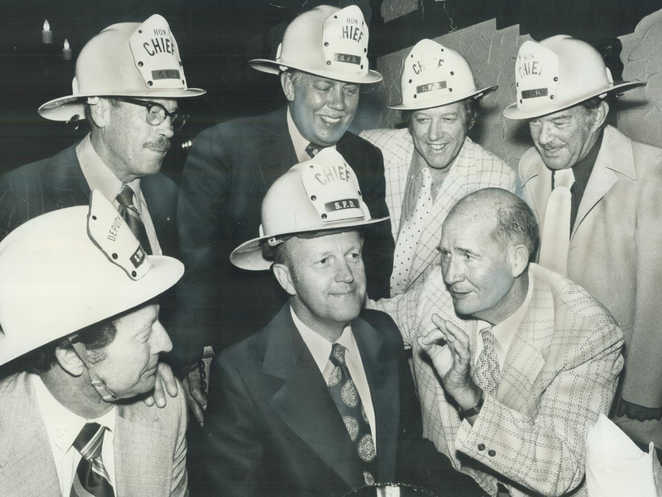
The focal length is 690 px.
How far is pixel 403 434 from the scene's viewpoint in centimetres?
274

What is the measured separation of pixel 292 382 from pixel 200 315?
448 millimetres

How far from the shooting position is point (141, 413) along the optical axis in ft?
8.12

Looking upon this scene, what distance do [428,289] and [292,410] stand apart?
0.74 metres

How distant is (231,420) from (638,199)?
1787 mm

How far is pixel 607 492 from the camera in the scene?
2.39m

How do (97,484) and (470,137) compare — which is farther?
(470,137)

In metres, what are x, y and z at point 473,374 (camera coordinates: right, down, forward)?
(0.57, 0.50, 2.74)

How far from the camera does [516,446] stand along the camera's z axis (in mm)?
2559

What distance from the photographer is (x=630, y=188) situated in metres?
2.73

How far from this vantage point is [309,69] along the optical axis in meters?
2.69

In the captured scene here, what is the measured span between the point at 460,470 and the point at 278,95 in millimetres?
1674

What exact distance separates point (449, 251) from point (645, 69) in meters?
1.05

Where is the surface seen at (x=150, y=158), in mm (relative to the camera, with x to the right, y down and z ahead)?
(-680, -336, 2593)

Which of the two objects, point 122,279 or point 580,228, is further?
point 580,228

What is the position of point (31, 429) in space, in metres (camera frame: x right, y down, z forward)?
(-0.99, 0.60, 2.28)

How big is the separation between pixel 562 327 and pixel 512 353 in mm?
218

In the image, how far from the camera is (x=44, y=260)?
221 cm

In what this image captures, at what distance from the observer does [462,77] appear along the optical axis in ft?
9.03

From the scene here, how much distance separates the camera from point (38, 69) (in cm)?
250
